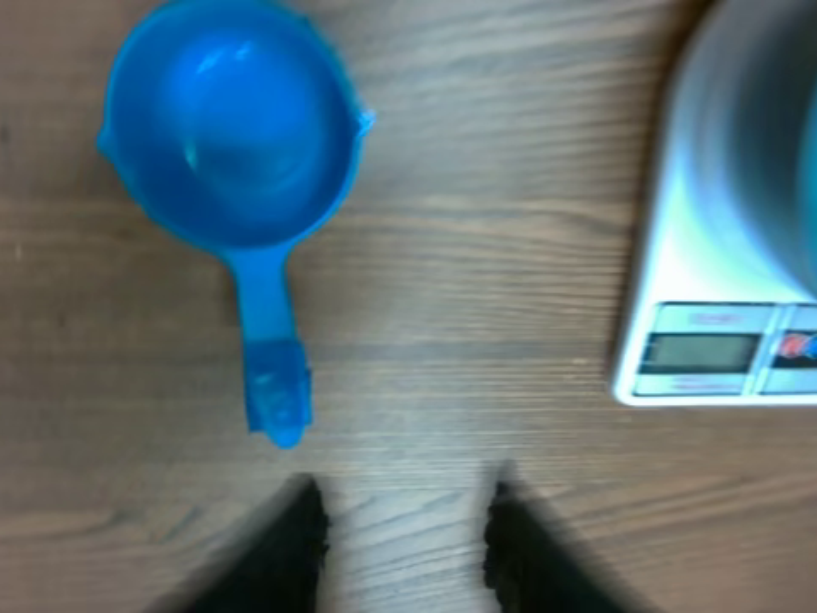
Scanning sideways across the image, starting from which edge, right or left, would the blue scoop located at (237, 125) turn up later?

Right

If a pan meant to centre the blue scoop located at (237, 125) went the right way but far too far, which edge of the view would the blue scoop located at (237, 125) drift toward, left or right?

Right

